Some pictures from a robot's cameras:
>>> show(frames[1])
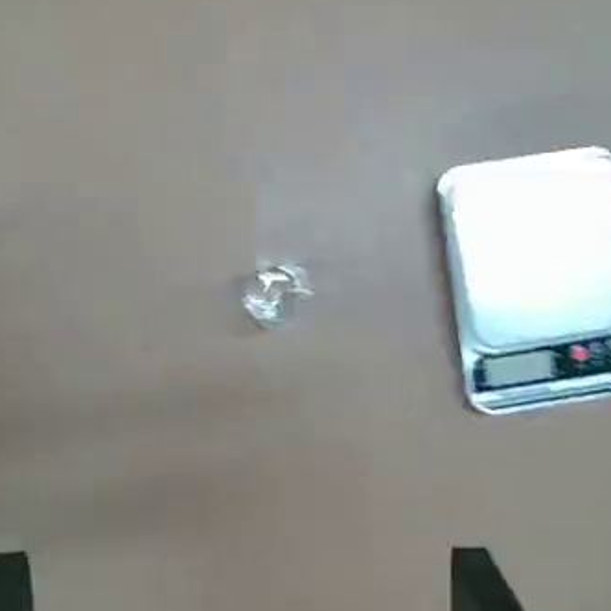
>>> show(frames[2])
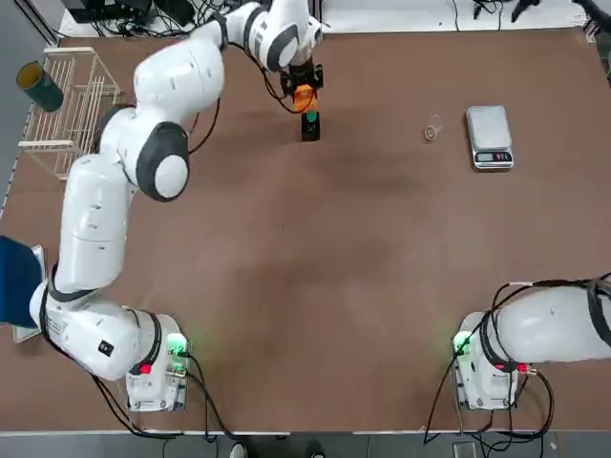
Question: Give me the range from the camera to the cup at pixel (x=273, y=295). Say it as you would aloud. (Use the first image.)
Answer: Twenty-three inches

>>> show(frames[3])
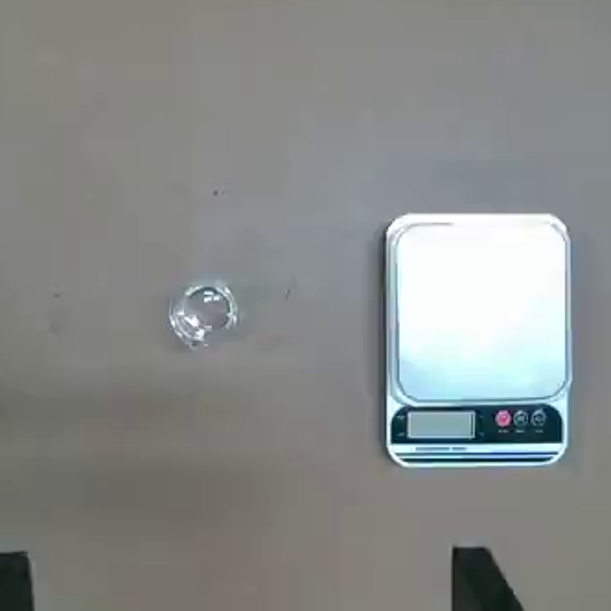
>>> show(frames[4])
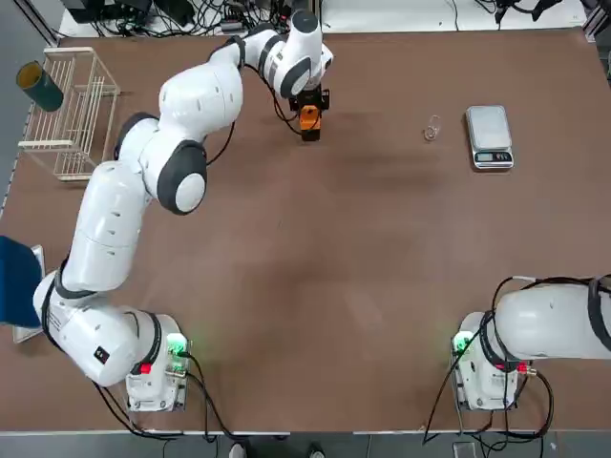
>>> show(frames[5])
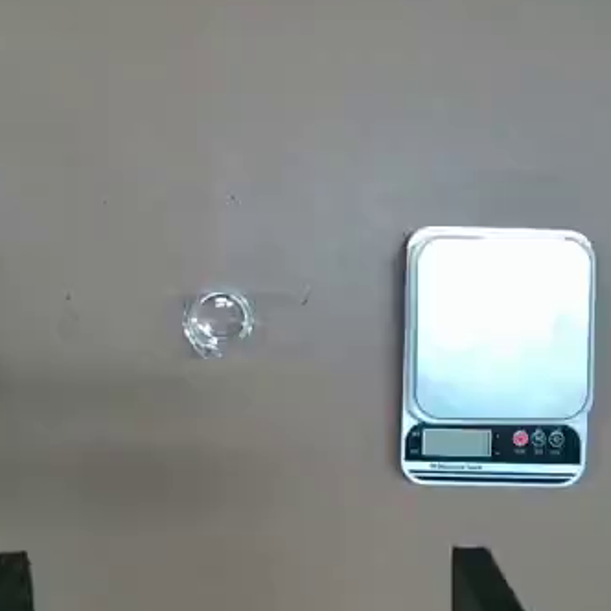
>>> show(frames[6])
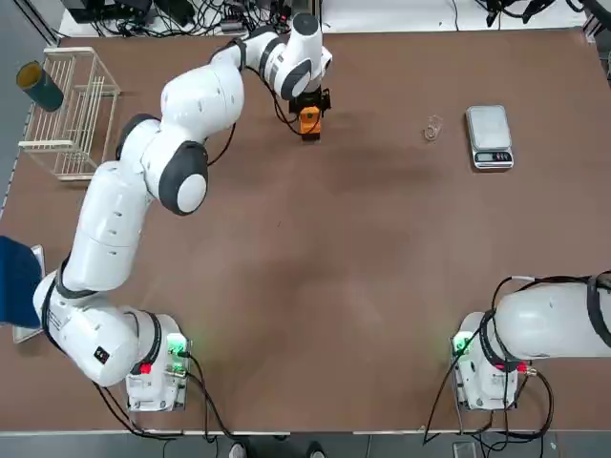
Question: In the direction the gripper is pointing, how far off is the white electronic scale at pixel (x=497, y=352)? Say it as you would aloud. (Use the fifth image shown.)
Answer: Fifteen inches

